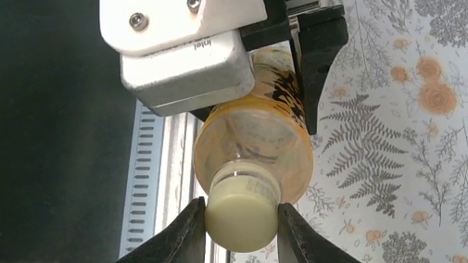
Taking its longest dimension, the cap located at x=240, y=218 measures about 4 cm.
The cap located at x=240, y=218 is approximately 3 cm in width.
